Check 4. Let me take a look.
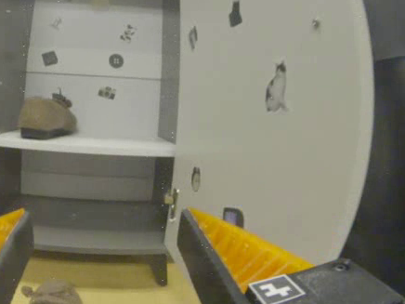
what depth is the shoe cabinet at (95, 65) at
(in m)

around 0.695 m

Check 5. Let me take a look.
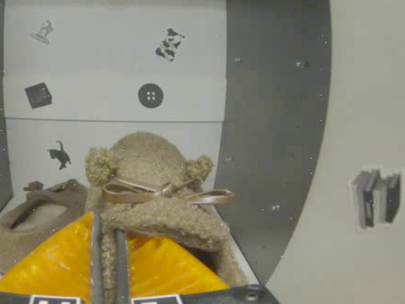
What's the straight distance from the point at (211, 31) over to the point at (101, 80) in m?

around 0.191 m

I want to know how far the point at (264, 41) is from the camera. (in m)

around 0.331 m

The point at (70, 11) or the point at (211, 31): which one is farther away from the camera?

the point at (211, 31)

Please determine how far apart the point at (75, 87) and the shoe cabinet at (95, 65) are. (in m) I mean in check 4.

around 0.083 m

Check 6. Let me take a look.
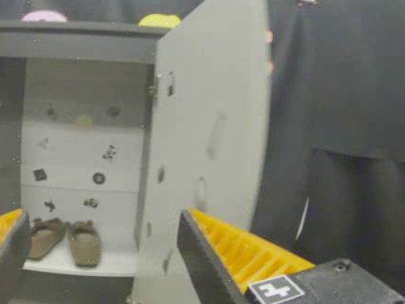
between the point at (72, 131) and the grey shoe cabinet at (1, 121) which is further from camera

the point at (72, 131)

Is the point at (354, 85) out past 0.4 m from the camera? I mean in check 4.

no

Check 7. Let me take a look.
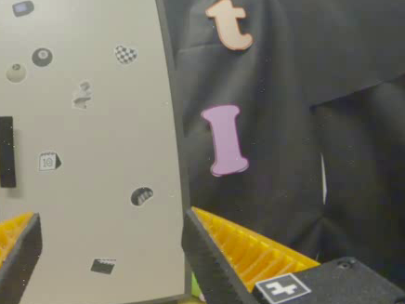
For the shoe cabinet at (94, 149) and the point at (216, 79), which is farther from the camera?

the point at (216, 79)

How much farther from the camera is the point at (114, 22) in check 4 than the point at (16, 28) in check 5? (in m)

0.343 m

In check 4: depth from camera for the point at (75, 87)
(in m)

around 0.686 m

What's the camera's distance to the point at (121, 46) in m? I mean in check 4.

around 0.711 m

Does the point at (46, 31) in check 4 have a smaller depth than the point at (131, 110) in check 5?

no

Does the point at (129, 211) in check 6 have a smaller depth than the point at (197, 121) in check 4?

no

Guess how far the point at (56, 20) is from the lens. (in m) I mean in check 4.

around 0.640 m

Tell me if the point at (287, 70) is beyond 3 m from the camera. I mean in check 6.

no

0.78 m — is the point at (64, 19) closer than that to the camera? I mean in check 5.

yes

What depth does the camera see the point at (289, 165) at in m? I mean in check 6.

around 1.271 m

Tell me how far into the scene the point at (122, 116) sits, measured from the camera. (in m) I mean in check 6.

around 0.846 m

